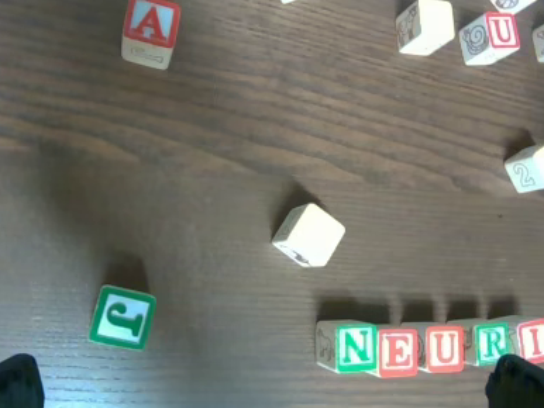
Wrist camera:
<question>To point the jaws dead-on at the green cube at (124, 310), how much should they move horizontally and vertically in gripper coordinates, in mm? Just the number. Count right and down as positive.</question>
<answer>-73, 81</answer>
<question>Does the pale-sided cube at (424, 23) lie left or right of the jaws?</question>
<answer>right</answer>
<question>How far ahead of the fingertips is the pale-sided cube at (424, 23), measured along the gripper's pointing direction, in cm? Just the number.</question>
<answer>29.3</answer>
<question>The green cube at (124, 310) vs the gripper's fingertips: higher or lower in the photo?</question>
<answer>higher</answer>
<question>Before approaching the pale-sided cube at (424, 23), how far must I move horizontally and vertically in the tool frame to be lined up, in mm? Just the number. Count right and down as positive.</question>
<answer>120, -55</answer>
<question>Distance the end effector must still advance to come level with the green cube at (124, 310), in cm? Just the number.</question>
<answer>13.1</answer>
